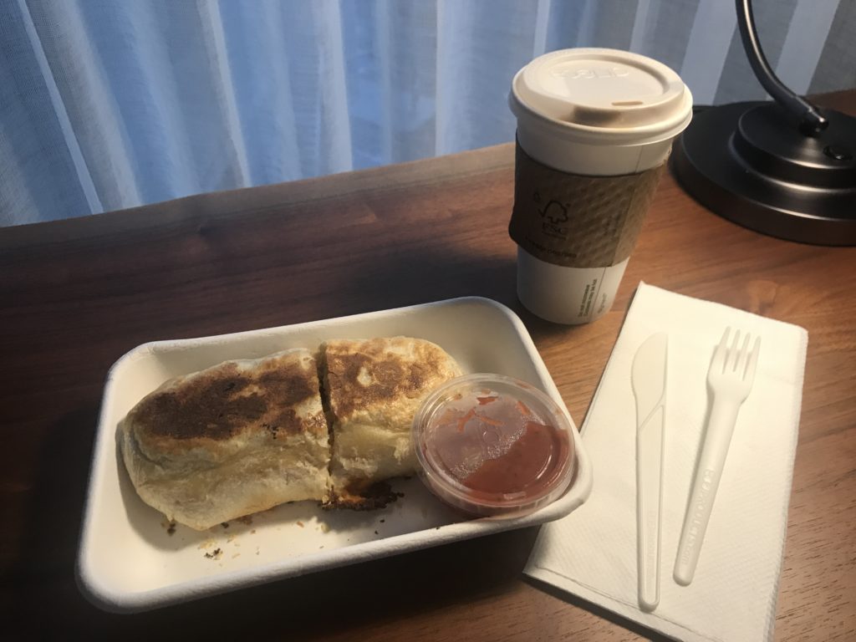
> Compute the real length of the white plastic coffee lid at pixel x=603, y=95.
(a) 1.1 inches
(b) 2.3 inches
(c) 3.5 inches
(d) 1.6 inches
c
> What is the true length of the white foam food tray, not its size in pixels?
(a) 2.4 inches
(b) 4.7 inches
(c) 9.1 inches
c
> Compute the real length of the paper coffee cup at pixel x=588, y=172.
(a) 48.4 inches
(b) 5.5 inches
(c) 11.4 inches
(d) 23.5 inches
b
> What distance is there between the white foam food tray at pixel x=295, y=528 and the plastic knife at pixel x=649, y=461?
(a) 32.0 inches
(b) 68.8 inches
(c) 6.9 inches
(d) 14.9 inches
c
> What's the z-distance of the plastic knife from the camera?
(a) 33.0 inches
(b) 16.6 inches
b
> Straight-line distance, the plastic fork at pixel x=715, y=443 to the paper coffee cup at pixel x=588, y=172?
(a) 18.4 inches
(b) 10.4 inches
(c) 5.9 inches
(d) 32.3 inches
c
